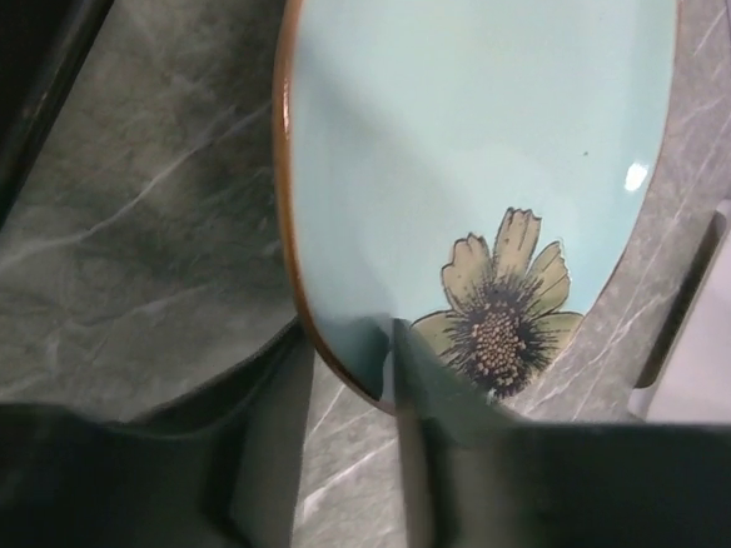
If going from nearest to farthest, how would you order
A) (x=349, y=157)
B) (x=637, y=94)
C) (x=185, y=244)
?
(x=349, y=157) < (x=185, y=244) < (x=637, y=94)

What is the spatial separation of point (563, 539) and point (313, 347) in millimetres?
103

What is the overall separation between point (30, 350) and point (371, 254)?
9.7 centimetres

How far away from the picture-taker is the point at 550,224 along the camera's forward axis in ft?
0.663

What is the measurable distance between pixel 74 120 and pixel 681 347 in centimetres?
61.1

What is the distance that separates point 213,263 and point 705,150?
1.706 feet

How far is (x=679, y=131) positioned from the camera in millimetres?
417

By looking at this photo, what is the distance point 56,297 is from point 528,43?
0.168m

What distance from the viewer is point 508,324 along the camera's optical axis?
19.7cm

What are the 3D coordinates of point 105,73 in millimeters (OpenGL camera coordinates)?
(-67, 52, -125)

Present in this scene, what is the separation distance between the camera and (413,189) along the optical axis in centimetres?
15.1

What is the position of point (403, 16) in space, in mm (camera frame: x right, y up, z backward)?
(10, 69, -131)

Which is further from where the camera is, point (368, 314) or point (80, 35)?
point (368, 314)

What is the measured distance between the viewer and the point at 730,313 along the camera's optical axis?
52.2 centimetres

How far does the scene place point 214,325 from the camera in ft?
0.556

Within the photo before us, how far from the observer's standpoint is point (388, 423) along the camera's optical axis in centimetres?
25.7

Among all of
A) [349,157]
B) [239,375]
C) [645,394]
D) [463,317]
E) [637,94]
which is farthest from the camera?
[645,394]

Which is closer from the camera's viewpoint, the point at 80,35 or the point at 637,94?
the point at 80,35

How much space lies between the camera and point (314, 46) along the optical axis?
10.6cm

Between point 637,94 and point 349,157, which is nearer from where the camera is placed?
point 349,157

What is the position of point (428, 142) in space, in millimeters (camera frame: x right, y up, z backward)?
(20, 41, -151)

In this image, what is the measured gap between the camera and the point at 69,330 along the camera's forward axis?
13.9 cm
